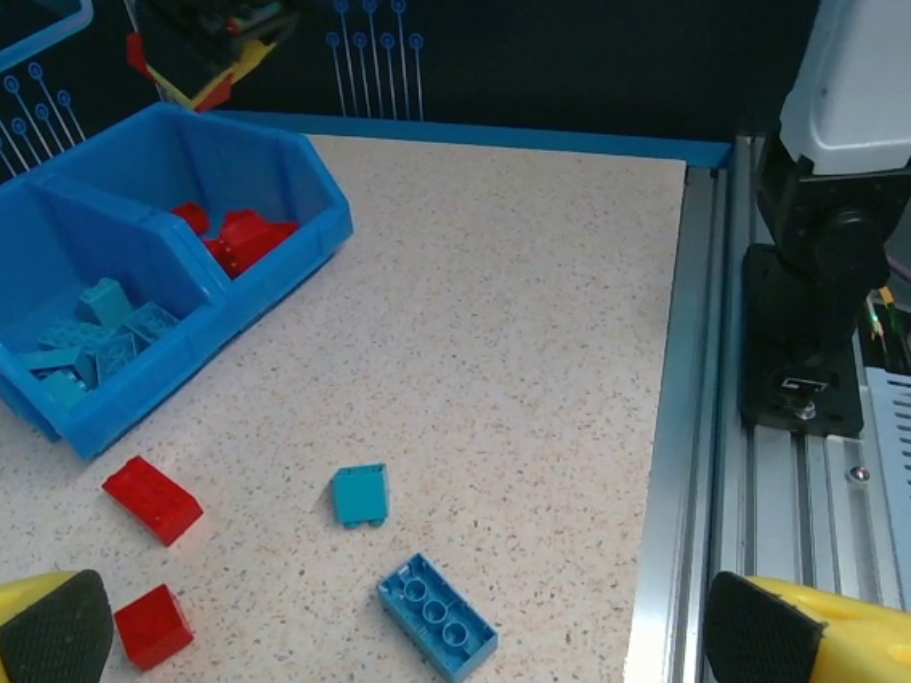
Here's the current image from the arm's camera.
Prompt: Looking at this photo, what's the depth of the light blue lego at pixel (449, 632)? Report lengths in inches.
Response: The light blue lego at pixel (449, 632) sits about 13.0 inches away.

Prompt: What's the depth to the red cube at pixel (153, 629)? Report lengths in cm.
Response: 33.8 centimetres, roughly.

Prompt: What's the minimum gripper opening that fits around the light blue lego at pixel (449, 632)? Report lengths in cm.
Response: It measures about 3.4 centimetres.

